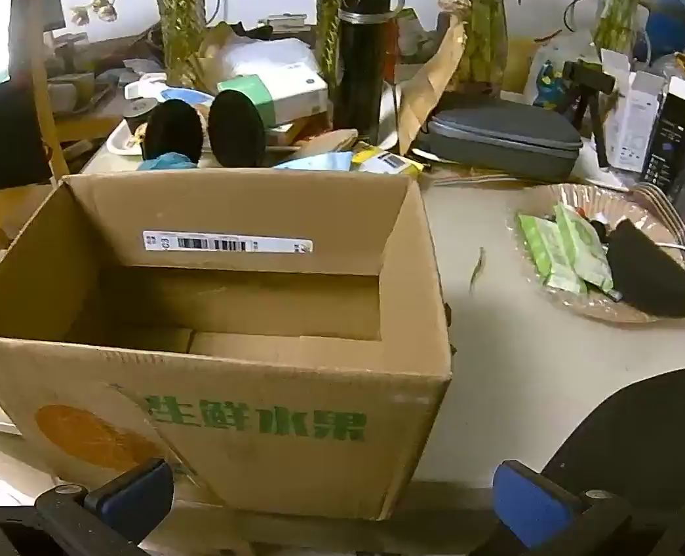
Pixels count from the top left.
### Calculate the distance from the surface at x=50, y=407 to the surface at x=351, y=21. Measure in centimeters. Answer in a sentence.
distance from the surface at x=50, y=407 to the surface at x=351, y=21 is roughly 52.8 centimetres

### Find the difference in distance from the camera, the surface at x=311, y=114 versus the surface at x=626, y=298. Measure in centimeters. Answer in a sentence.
The surface at x=311, y=114 is more remote from the camera than the surface at x=626, y=298 by 19.7 centimetres.

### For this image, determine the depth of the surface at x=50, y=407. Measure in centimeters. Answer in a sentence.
Along the camera's viewing axis, the surface at x=50, y=407 is 23.6 centimetres out.

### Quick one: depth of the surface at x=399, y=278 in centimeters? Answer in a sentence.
The camera sees the surface at x=399, y=278 at a depth of 30.5 centimetres.

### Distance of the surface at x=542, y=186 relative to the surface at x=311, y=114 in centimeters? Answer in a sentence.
The estimated distance from the surface at x=542, y=186 to the surface at x=311, y=114 is 32.0 centimetres.

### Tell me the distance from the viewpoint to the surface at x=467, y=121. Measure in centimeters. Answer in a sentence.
By my estimate, the surface at x=467, y=121 is 59.1 centimetres from the camera.

